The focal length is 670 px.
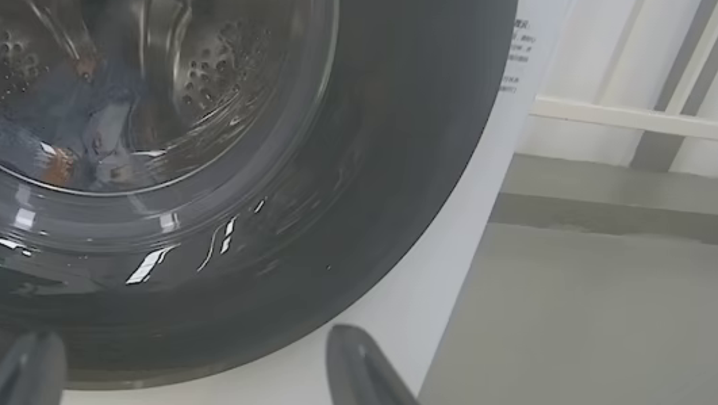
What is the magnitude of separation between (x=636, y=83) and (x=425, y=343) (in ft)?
4.073

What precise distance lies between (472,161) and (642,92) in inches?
50.32

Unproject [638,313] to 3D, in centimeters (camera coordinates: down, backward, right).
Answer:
(19.0, -121.5, 46.0)

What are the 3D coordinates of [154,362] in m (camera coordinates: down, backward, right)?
(0.109, -0.424, -0.136)

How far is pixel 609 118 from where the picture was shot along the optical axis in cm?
156.8

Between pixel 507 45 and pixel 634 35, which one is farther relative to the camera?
pixel 634 35

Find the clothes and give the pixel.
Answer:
(84, 122)

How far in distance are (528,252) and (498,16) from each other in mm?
1010

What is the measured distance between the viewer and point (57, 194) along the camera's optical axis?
0.428 m

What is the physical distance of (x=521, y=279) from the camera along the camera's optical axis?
4.020 ft

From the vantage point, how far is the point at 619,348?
1.089m

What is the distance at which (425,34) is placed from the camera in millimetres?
382

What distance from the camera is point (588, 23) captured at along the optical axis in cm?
147.0

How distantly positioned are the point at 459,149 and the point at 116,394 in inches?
12.06

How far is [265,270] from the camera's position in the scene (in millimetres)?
426

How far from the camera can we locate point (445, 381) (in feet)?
2.935

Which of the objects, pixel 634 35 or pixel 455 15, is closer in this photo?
pixel 455 15
